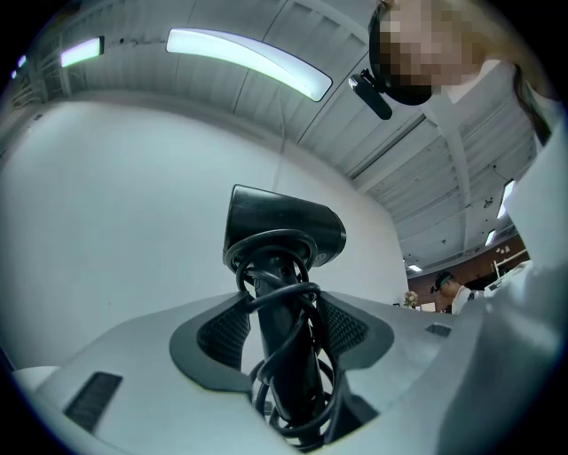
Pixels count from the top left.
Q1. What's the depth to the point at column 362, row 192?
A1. about 163.6 cm

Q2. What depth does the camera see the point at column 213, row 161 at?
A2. about 72.3 cm

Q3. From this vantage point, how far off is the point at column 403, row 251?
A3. about 280.8 cm

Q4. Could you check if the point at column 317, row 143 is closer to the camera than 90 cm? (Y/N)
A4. N

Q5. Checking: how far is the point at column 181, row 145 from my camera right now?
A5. about 66.0 cm

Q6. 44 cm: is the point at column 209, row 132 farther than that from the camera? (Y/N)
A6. Y

